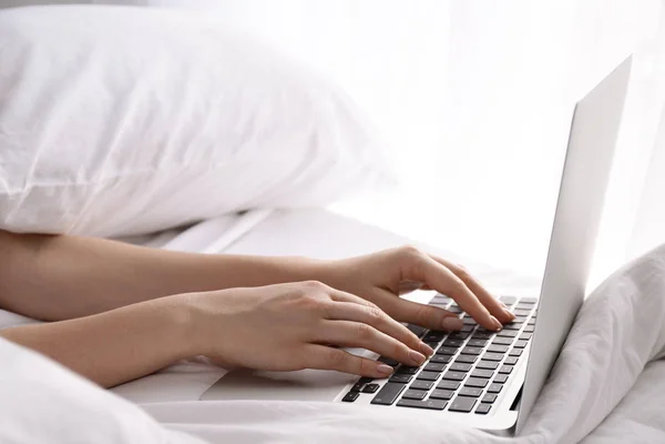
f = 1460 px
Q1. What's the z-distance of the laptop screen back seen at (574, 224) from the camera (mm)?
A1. 997 millimeters, roughly.

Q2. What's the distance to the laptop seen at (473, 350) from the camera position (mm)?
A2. Close to 1055 millimeters.

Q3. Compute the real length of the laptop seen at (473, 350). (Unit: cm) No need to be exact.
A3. Roughly 30 centimeters at its longest.

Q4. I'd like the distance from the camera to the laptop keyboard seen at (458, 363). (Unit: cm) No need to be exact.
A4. About 102 centimeters from the camera.

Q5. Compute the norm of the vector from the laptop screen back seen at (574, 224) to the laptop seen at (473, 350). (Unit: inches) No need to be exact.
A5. About 5 inches apart.

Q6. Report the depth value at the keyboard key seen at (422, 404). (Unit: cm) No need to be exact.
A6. Roughly 95 centimeters from the viewpoint.

